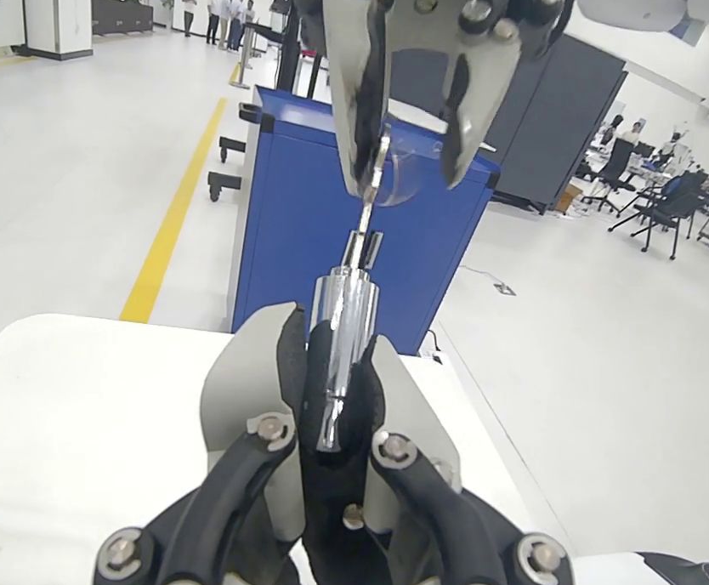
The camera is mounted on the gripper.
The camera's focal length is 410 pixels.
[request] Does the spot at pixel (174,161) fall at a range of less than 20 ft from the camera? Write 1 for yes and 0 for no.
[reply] 1
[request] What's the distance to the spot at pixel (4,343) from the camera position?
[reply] 1.4 ft.
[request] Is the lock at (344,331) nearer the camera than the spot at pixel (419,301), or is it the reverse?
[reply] The lock at (344,331).
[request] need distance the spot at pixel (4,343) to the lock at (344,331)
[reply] 1.6 ft.
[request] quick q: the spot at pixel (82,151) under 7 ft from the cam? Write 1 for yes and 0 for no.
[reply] 0
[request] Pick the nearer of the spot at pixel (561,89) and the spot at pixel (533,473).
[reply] The spot at pixel (533,473).
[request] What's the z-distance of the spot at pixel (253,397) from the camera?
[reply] 0.3 ft.
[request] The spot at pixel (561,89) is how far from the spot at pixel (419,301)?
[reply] 12.6 ft.
